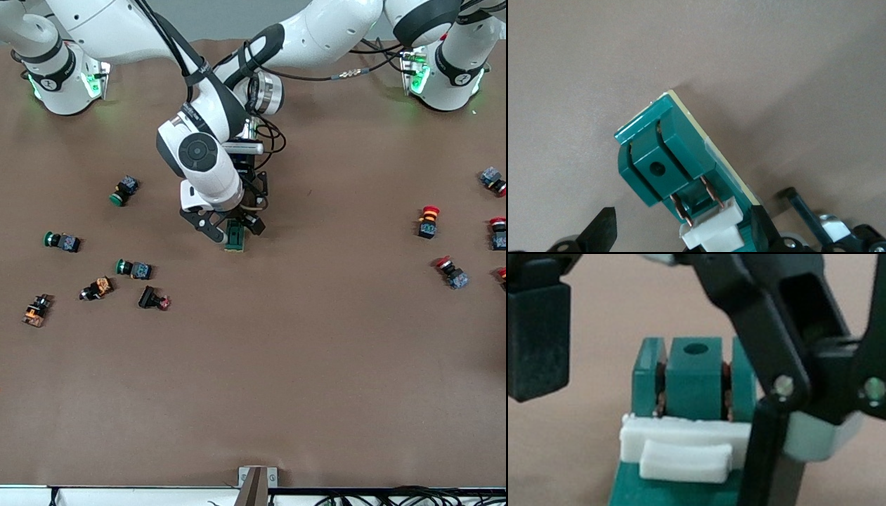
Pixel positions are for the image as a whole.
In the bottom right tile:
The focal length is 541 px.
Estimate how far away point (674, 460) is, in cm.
13.9
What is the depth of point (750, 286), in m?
0.11
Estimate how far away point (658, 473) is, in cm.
13.8
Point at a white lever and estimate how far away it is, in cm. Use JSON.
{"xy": [682, 450], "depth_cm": 14.2}
